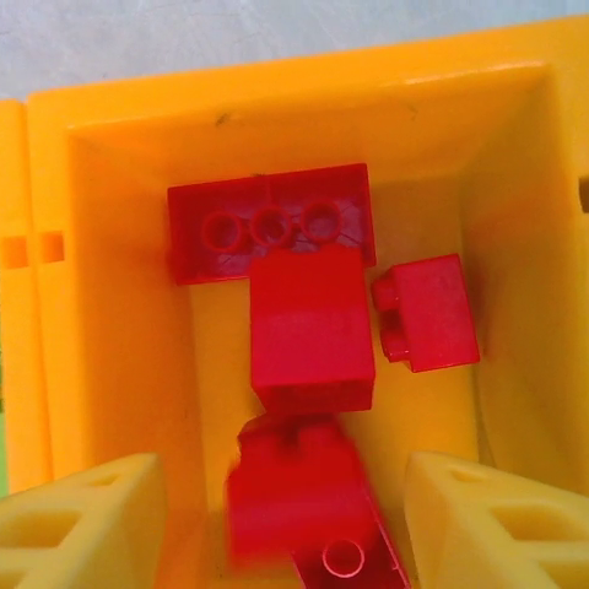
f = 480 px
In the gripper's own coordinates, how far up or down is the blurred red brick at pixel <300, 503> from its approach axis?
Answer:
down by 0.036 m
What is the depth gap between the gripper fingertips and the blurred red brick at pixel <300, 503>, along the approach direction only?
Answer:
approx. 0.025 m
